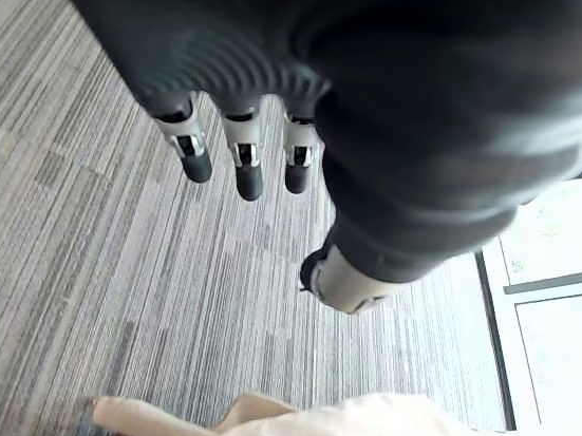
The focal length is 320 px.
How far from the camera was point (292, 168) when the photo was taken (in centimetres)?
16.8

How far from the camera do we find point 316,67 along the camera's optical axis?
0.203 feet

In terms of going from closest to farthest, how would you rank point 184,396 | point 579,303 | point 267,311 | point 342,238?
point 342,238
point 184,396
point 267,311
point 579,303

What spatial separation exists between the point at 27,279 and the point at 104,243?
126 millimetres

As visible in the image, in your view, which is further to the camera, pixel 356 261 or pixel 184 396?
pixel 184 396

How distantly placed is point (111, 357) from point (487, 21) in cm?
64.9

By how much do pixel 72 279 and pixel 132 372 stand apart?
0.193m

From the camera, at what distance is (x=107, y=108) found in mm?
675

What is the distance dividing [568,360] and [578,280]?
0.510 meters

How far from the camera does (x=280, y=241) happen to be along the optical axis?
3.021ft

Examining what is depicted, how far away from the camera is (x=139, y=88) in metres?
0.085

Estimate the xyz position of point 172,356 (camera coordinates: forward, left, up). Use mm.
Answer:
(602, 231, -270)

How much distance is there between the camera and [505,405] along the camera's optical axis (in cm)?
175.3

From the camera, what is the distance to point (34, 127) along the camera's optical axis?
1.854 ft

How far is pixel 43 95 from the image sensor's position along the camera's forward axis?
59.5 centimetres

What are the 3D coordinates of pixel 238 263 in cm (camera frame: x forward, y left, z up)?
(78.7, 13.3, -11.5)

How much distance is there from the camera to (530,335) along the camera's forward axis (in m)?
2.193

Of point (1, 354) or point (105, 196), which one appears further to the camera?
point (105, 196)

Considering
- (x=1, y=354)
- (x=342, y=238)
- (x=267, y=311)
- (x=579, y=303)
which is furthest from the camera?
(x=579, y=303)

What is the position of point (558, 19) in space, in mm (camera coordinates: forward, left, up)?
(43, -35, 26)

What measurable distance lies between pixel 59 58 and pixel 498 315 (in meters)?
2.466

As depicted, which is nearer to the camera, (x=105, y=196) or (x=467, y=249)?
(x=467, y=249)
